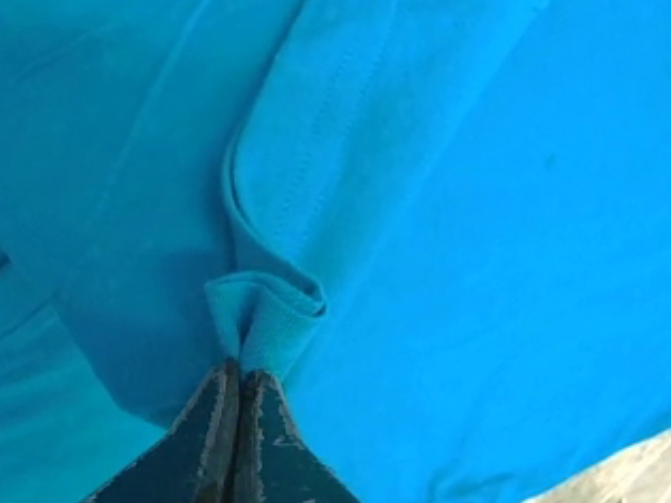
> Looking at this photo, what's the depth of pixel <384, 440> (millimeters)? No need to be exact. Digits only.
337
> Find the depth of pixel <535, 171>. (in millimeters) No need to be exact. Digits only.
337
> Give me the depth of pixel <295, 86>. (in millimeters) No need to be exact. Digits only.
251
